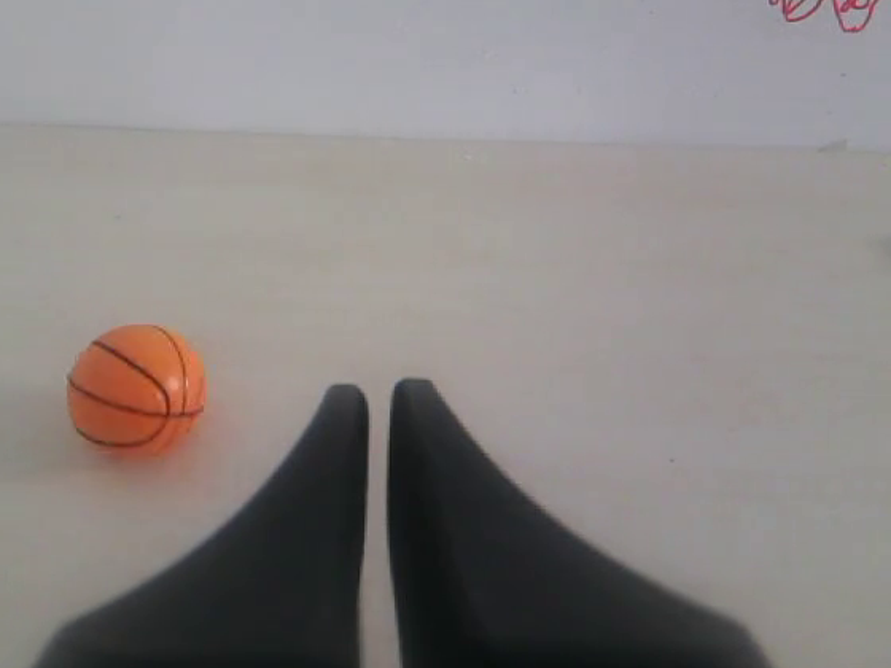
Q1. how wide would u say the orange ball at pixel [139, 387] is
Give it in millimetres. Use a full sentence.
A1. The breadth of the orange ball at pixel [139, 387] is about 60 mm.

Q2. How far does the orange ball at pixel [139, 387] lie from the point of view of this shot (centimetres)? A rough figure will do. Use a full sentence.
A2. The orange ball at pixel [139, 387] lies at roughly 35 cm from the camera.

